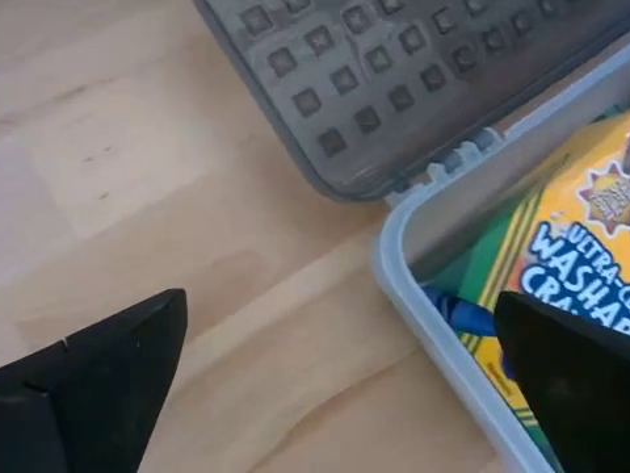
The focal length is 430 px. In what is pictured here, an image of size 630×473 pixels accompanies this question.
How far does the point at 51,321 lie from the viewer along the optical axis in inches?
5.30

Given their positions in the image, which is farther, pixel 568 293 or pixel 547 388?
pixel 568 293

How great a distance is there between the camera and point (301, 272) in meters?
0.15

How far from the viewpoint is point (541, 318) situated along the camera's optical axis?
0.09 metres

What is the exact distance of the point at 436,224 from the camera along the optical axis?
13.1 cm

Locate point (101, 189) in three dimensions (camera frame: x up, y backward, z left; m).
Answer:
(0.016, -0.144, 0.074)

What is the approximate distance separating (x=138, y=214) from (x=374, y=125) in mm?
91

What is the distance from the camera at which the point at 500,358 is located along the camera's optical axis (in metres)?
0.12

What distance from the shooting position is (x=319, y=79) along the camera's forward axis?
15.7 centimetres

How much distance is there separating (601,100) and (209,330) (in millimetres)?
158

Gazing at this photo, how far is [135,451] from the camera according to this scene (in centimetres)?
8.4

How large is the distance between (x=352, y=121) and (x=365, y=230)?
0.04m

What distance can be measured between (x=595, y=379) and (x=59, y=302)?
0.481 ft

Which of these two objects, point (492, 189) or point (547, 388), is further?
point (492, 189)

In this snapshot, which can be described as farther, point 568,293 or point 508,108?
point 508,108

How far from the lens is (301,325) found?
0.487 ft

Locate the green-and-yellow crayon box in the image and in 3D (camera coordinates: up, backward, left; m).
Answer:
(620, 225), at (0.003, -0.131, -0.092)

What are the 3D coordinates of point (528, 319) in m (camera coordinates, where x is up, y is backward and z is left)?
(-0.018, -0.094, -0.047)
